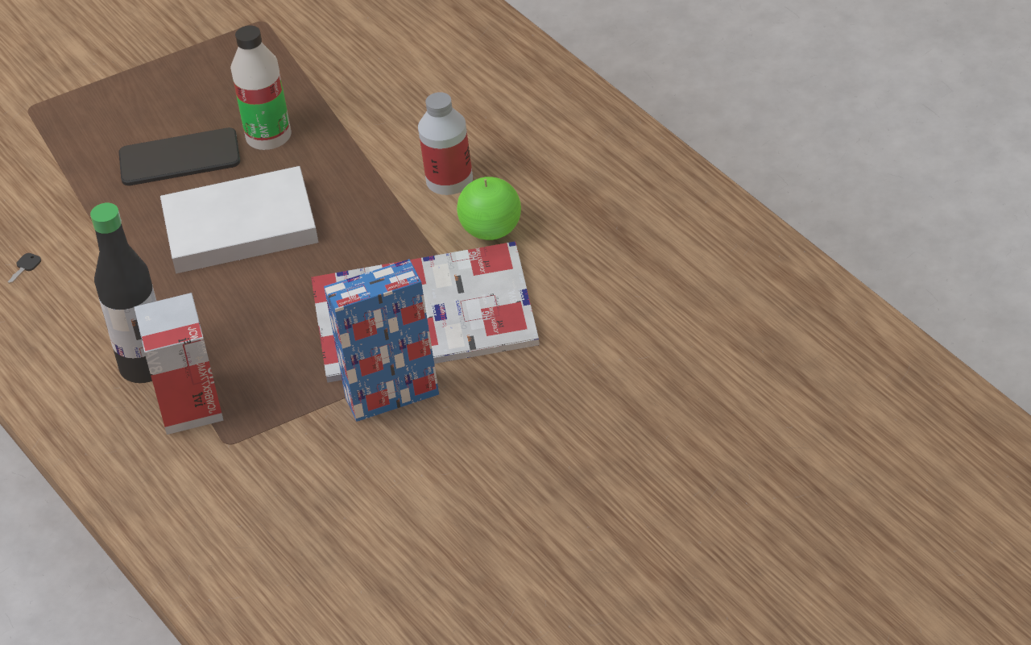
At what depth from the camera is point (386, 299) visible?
8.919ft

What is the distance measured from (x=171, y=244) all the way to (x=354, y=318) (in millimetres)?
386

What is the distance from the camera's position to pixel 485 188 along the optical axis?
297.4 cm

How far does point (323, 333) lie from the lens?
2910 millimetres

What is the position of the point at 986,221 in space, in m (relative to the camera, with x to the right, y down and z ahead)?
(0.726, -0.156, 3.987)

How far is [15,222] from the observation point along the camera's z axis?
10.200 ft

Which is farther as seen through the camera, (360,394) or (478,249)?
(478,249)

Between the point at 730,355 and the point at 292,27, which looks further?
the point at 292,27

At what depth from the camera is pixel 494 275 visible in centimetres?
295.3

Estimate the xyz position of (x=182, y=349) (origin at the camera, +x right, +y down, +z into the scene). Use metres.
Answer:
(-0.355, 0.029, 2.753)

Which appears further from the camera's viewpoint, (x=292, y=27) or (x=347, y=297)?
(x=292, y=27)

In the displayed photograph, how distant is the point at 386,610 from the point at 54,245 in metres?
0.72

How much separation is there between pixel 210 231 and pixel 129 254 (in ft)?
0.81

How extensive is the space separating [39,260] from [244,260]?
24.7cm

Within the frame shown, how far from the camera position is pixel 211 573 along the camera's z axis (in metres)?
2.69

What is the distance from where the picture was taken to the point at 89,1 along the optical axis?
3414mm

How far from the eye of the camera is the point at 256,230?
9.911 feet
